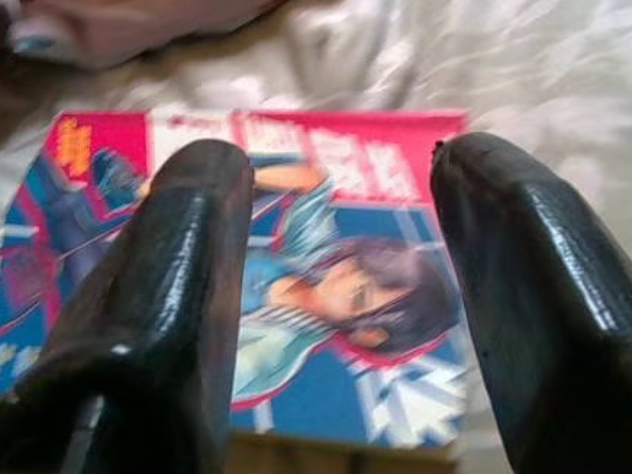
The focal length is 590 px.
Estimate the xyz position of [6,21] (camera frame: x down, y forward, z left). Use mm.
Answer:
(-112, 296, 161)

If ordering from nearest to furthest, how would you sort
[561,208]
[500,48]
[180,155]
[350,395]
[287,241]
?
[561,208] < [180,155] < [350,395] < [287,241] < [500,48]

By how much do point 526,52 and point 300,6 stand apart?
0.13 metres

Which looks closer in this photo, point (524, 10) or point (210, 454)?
point (210, 454)

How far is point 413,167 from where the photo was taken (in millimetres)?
251

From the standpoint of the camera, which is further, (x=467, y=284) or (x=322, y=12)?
(x=322, y=12)

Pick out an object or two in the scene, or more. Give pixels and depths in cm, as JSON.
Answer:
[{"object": "book", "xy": [310, 245], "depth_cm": 23.8}]

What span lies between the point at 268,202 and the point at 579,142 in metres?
0.14

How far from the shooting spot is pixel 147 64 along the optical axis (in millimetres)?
327

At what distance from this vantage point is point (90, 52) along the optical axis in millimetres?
323

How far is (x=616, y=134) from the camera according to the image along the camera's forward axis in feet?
0.84

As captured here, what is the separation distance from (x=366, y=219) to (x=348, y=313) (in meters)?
0.04

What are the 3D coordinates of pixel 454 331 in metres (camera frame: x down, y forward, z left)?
(0.033, 0.206, -0.048)

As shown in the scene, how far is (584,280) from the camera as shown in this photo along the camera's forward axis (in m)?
0.06

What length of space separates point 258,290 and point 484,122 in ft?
0.44

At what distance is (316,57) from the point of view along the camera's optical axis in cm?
31.0

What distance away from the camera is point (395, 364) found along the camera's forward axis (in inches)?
7.99

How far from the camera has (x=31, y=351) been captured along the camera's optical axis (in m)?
0.23
